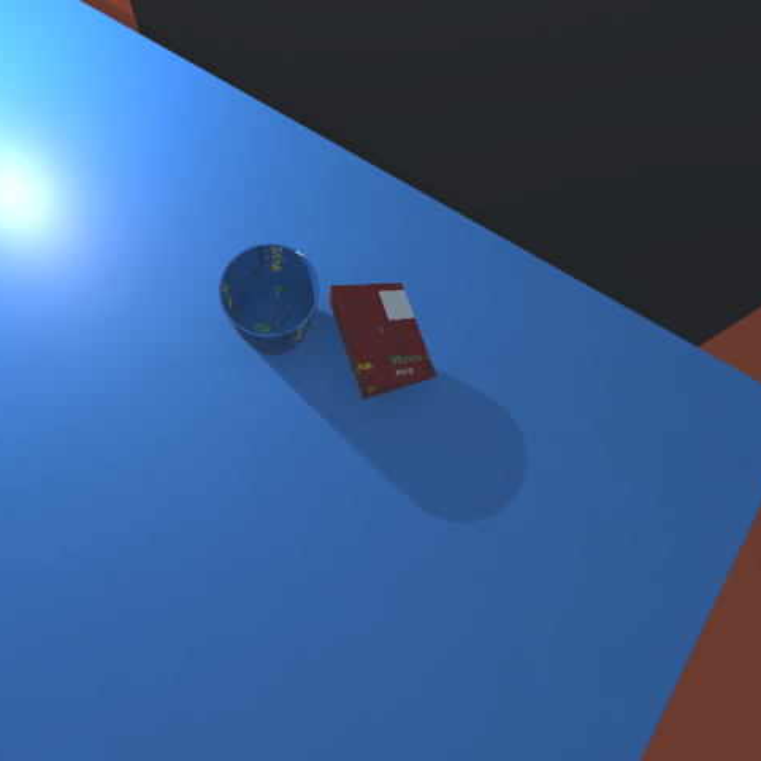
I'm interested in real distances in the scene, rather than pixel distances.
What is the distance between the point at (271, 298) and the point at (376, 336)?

Around 0.126 m.

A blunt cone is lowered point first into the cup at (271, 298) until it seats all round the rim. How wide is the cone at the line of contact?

Around 0.094 m.

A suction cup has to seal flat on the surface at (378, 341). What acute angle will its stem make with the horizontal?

Around 59 degrees.

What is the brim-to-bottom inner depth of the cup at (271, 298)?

Around 0.089 m.

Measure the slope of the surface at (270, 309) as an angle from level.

Around 0 degrees.

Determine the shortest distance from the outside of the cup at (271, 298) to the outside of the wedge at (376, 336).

Around 0.020 m.

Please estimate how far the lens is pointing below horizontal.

Around 73 degrees.

